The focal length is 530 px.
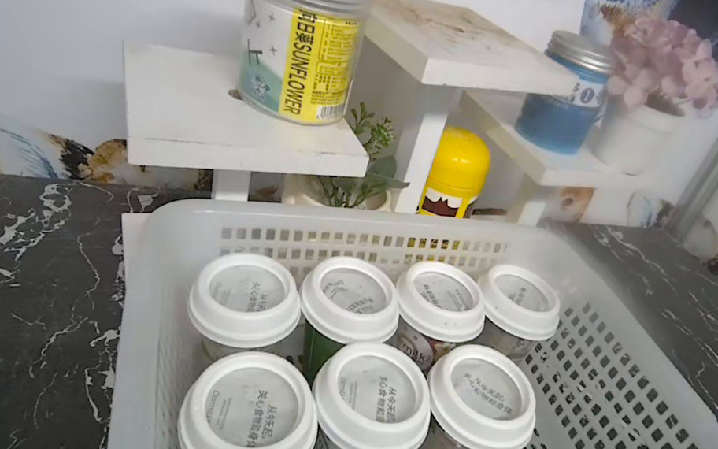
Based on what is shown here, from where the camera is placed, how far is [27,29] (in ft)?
1.606

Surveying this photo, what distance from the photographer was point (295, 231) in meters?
0.397

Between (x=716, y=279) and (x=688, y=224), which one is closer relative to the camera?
(x=716, y=279)

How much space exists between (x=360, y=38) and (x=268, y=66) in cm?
6.5

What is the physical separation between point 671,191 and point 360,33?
64.5cm

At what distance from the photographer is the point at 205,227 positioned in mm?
374

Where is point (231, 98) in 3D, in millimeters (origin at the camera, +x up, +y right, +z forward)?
(81, -87, 381)

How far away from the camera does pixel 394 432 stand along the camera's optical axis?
281 mm

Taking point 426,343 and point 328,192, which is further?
point 328,192

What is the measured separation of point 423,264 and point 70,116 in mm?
370

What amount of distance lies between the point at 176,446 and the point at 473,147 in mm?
346

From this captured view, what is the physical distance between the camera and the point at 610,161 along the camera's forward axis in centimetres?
47.1

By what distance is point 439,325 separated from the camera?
1.214 feet

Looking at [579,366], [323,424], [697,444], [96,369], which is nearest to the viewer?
[323,424]

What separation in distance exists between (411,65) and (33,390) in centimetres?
31.3

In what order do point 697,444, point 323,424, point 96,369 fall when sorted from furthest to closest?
point 96,369
point 697,444
point 323,424

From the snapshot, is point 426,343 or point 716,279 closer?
point 426,343

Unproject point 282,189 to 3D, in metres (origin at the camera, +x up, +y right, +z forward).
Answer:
(0.027, -0.066, 0.473)

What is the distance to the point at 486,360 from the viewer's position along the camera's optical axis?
34.9cm

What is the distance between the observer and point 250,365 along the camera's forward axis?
0.291 metres

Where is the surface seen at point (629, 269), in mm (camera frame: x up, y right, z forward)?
(-57, 357, 671)

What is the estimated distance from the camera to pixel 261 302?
1.159 feet

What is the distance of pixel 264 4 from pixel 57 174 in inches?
13.17
